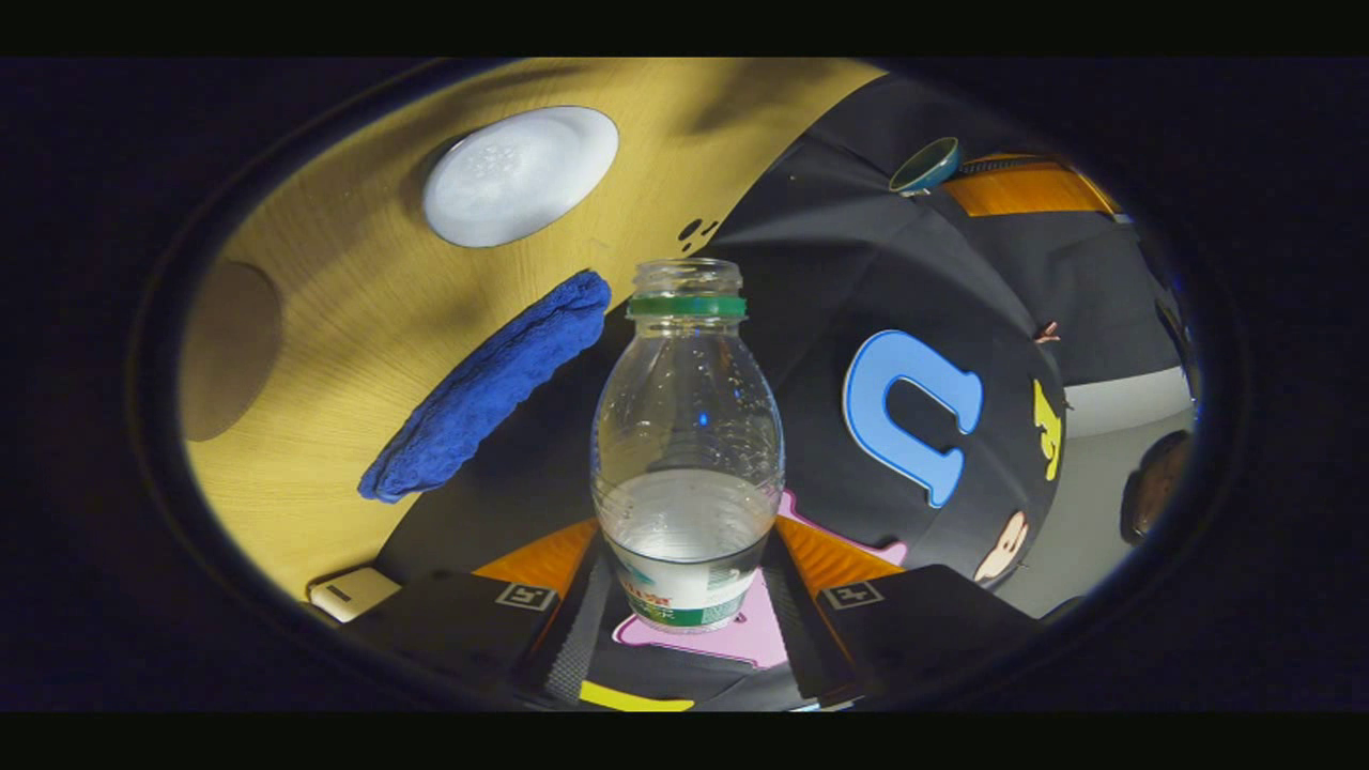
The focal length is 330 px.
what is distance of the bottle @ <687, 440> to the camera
92mm
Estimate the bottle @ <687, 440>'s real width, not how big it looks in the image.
62mm
